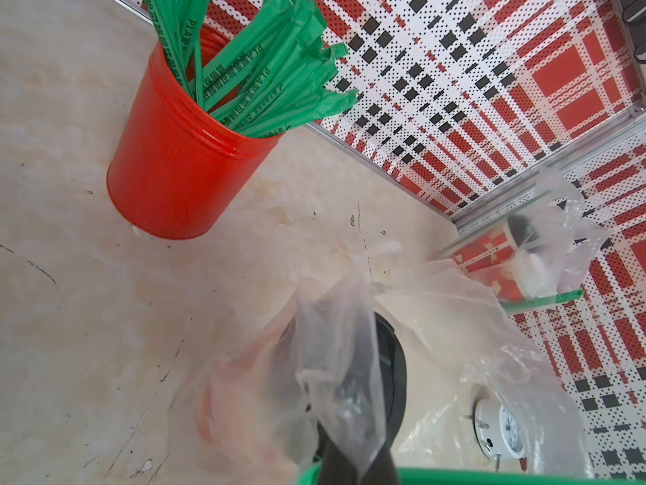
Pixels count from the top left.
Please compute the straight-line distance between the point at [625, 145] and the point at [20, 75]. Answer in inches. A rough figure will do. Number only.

37

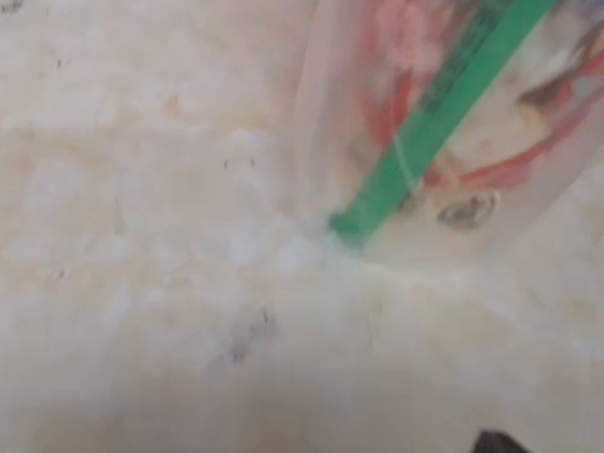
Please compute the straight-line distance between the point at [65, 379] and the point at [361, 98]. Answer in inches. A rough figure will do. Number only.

5

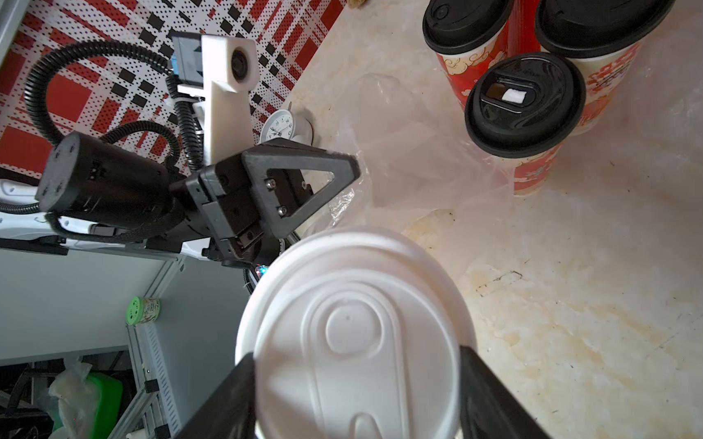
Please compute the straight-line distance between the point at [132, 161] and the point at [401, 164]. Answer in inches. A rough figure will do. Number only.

15

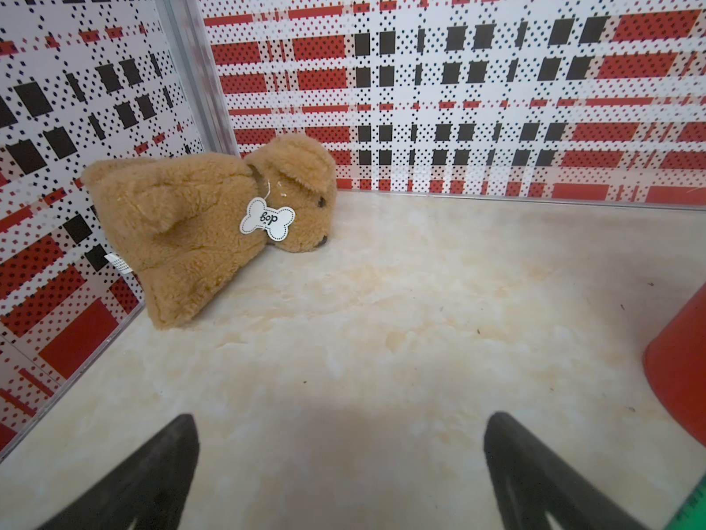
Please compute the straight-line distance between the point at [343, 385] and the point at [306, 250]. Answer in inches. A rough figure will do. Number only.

6

